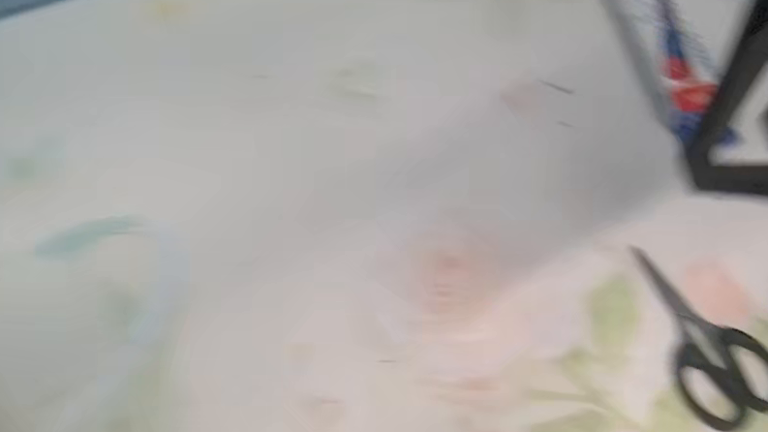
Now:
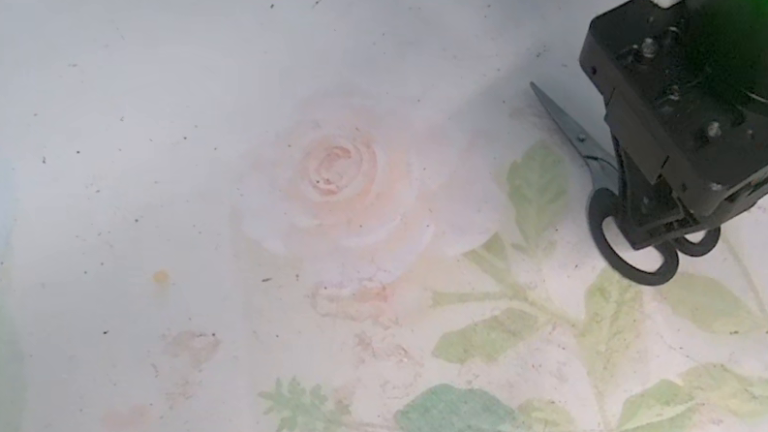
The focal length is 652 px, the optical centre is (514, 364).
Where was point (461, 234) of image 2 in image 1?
[550, 343]
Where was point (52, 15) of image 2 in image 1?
[229, 124]
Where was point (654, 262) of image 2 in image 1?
[709, 384]
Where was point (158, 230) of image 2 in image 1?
[302, 308]
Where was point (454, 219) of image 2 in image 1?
[545, 329]
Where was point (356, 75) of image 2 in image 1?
[471, 199]
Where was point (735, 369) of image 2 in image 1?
out of view
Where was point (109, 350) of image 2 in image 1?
[256, 404]
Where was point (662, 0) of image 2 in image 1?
moved
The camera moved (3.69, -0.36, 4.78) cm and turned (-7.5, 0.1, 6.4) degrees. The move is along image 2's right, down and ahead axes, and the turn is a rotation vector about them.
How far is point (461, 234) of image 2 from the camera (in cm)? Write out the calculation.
Same point in image 1: (550, 343)
Lens distortion: small, but non-square pixels can throw off triangulation
Estimated depth ~ 28.0 cm
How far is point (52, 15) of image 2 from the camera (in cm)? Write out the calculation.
Same point in image 1: (229, 124)
Lens distortion: small, but non-square pixels can throw off triangulation
Estimated depth ~ 30.5 cm
